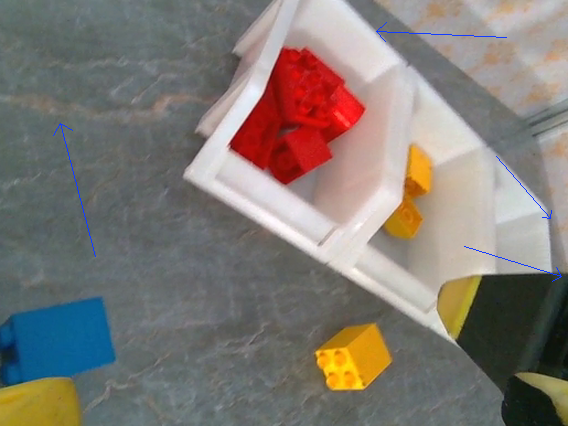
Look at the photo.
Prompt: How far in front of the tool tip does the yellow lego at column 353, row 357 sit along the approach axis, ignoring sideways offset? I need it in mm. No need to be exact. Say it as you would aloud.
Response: one hundred sixty-four millimetres

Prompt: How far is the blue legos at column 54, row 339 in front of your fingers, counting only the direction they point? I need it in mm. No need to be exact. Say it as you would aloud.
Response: eighty millimetres

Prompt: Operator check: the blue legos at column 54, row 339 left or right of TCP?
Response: left

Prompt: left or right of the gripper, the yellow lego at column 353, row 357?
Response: right

